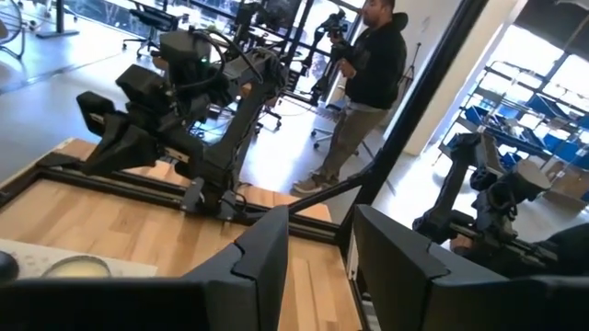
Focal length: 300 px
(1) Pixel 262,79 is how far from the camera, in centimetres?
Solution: about 70.7 centimetres
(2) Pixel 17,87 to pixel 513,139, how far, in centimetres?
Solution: about 621.3 centimetres
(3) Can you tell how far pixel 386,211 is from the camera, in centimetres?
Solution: about 297.0 centimetres
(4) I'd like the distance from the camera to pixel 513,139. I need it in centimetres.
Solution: about 458.2 centimetres
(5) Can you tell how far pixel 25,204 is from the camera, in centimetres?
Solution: about 58.4 centimetres
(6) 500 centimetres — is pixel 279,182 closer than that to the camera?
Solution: yes
